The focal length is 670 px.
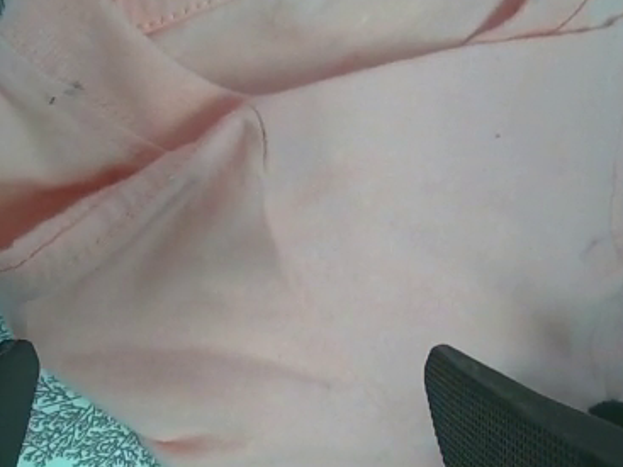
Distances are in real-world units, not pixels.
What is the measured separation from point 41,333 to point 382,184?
10.7 cm

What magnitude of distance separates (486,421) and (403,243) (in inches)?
4.14

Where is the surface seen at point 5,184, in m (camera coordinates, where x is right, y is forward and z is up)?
(-0.065, 0.136, 0.011)

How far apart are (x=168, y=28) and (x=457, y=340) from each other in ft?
0.506

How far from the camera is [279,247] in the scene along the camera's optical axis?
0.184 metres

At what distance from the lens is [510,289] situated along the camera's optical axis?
25.9cm

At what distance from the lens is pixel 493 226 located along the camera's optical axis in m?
0.241

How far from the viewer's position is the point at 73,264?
140 mm

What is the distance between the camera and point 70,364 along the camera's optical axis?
0.523 ft

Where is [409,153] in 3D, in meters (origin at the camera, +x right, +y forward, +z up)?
(0.029, 0.208, 0.024)

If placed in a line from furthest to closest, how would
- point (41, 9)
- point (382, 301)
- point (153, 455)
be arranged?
point (382, 301) > point (153, 455) > point (41, 9)

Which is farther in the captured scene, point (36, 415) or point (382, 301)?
point (382, 301)

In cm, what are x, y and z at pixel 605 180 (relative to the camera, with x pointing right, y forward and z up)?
(11.0, 26.8, 1.9)

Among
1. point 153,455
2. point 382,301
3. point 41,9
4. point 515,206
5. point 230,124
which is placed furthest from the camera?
point 515,206

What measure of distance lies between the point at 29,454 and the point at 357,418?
10.6cm

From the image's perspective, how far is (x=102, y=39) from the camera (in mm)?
138

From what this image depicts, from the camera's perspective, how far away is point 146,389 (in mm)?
172

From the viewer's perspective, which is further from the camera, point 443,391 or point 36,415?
point 36,415

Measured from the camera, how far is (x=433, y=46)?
20.1 centimetres

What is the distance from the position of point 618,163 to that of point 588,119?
3.0 centimetres

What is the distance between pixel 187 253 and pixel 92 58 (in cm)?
5.2

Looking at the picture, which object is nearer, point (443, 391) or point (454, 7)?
point (443, 391)

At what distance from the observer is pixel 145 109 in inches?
5.85
